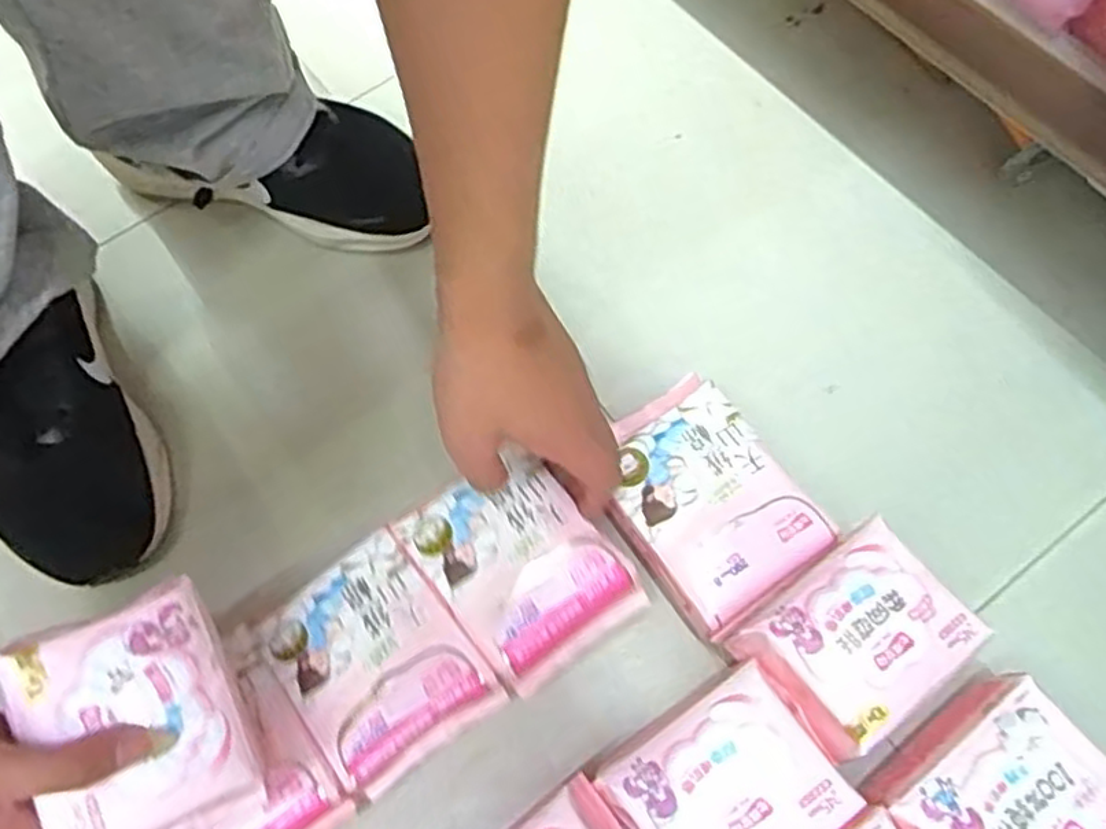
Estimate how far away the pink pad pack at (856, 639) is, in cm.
44.8
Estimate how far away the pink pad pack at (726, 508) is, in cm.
51.4
